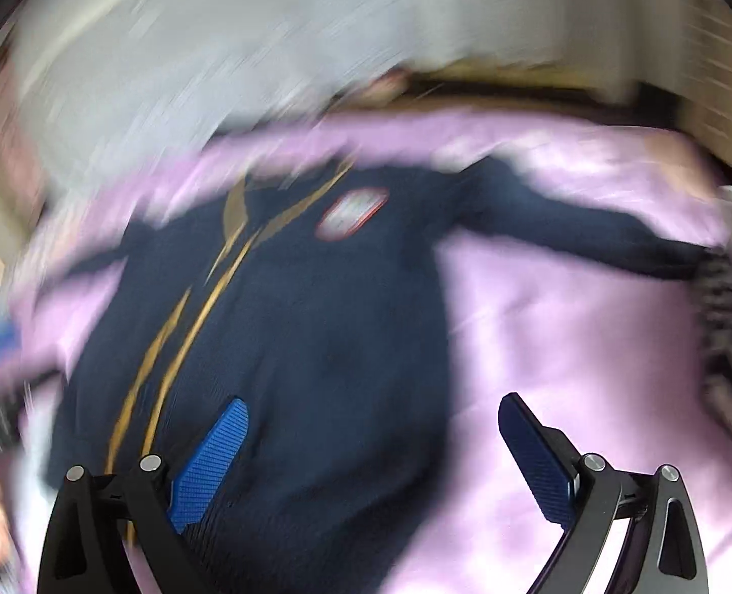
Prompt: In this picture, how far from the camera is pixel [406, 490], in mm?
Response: Depth: 102 mm.

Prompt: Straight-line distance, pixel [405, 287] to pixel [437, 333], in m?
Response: approx 0.04 m

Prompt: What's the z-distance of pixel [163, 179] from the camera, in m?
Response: Its depth is about 0.50 m.

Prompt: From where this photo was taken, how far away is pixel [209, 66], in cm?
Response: Roughly 52 cm from the viewpoint.

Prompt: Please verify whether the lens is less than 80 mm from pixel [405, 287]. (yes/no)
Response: no

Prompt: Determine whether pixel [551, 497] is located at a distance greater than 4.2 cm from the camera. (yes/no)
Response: yes

